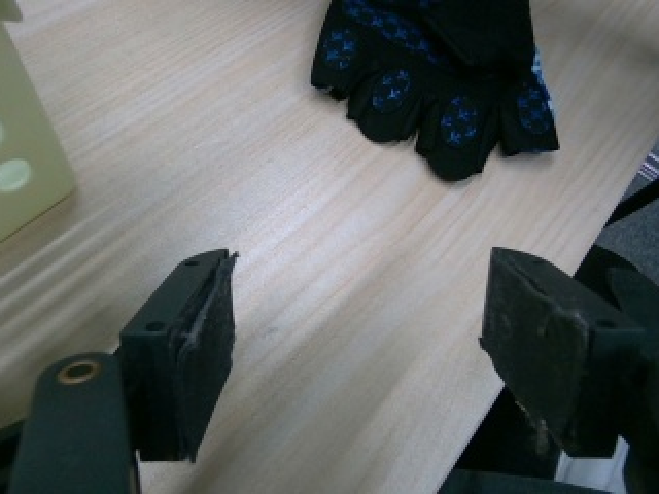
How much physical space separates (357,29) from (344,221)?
78mm

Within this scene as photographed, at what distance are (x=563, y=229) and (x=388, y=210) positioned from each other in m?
0.063

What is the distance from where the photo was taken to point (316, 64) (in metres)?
0.160

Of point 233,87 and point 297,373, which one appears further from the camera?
point 233,87

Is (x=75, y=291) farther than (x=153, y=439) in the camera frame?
Yes

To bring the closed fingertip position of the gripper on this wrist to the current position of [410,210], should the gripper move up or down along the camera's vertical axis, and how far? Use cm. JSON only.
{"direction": "up", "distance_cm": 1.9}

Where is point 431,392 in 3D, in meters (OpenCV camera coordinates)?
(0.028, 0.040, 0.122)

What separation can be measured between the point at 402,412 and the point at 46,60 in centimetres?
15.8

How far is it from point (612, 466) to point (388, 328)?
0.487ft

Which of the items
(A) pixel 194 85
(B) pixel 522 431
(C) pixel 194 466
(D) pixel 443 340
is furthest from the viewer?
(B) pixel 522 431

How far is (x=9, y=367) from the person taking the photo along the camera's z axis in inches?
4.17

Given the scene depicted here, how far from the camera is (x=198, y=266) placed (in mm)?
85

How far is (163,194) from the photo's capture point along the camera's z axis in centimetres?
13.3

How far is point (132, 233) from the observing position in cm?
12.6

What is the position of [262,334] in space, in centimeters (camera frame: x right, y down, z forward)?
(-1.8, 2.4, 12.1)

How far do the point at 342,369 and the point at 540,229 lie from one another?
0.086m

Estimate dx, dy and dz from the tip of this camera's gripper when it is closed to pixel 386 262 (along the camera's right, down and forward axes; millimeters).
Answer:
(9, -3, 23)

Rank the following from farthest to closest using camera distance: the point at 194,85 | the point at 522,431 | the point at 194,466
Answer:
the point at 522,431, the point at 194,85, the point at 194,466

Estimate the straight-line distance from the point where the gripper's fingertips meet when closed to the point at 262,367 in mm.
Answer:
36

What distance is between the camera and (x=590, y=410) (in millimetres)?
68

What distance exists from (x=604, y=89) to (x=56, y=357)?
22.5cm

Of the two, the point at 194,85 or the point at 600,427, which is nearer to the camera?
the point at 600,427

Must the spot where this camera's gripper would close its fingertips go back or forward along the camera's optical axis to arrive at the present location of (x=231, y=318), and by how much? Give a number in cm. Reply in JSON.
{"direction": "back", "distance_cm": 2.0}

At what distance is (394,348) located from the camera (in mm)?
126

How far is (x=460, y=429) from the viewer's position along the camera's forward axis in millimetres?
119

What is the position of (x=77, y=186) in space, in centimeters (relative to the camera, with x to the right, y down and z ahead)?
(-7.4, -1.8, 12.9)

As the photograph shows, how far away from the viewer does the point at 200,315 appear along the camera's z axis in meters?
0.075
